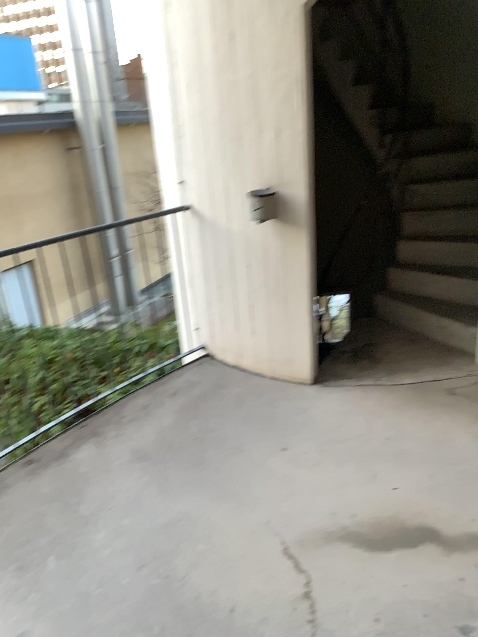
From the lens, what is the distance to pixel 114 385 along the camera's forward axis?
3141mm

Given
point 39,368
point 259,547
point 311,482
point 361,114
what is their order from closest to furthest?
point 259,547 < point 311,482 < point 39,368 < point 361,114

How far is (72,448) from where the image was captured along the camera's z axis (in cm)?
268

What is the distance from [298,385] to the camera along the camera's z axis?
10.4 feet

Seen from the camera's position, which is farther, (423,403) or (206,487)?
(423,403)

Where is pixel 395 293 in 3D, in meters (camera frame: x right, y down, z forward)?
(1.21, -0.14, 4.06)

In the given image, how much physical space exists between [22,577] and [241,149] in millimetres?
2263

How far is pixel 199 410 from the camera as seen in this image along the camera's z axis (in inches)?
116

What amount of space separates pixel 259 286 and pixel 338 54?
2.15m

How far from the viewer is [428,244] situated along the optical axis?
13.1 feet

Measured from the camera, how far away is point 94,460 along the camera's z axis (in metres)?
2.58

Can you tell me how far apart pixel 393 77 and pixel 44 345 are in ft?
11.4

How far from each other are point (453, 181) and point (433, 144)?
0.40m

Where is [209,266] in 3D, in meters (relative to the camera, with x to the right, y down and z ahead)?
(-0.18, -0.29, 3.41)

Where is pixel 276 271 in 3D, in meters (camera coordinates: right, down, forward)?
(0.22, -0.23, 3.04)

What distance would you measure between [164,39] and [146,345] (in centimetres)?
184

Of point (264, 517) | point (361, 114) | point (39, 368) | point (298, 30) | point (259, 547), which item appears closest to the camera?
point (259, 547)

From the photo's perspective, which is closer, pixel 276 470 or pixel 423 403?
pixel 276 470

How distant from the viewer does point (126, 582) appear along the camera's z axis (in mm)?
1892

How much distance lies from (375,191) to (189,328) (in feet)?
5.55

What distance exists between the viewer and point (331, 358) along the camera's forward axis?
349cm

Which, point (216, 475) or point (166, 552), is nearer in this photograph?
point (166, 552)

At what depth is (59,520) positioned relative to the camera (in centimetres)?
220
